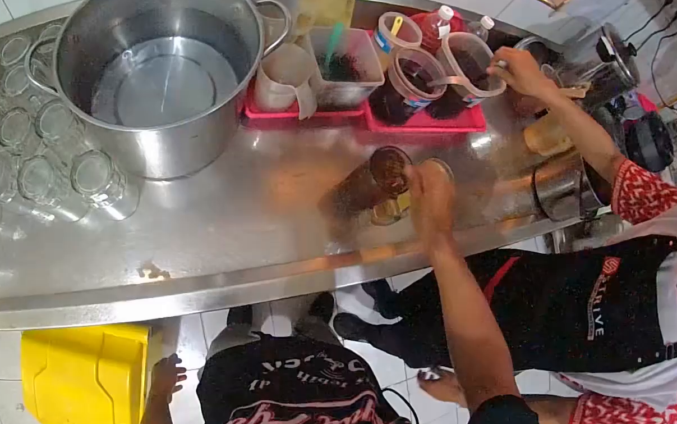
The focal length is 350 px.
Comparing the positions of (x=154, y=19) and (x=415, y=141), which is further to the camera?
(x=415, y=141)

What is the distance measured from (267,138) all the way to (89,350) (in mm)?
725

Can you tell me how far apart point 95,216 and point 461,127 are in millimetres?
868

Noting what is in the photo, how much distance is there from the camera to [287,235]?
3.388 ft

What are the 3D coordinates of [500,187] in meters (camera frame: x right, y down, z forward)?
(0.452, -0.068, 0.881)

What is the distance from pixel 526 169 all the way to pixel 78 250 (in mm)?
1144

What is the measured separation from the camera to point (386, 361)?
1.443 meters

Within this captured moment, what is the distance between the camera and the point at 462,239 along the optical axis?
827mm

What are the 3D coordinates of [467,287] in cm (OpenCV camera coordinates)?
(18.3, 10.3, 45.3)

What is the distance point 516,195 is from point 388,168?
0.538 metres

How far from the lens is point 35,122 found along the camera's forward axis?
38.3cm

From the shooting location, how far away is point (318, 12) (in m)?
0.637

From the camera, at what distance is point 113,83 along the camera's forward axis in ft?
1.714

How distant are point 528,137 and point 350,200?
0.649 meters

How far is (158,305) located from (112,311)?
0.092m

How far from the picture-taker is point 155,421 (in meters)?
0.485

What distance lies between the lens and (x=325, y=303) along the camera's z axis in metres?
1.469

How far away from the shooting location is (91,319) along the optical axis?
0.482 meters

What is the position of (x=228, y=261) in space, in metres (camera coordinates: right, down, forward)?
(-0.197, 0.088, 0.592)
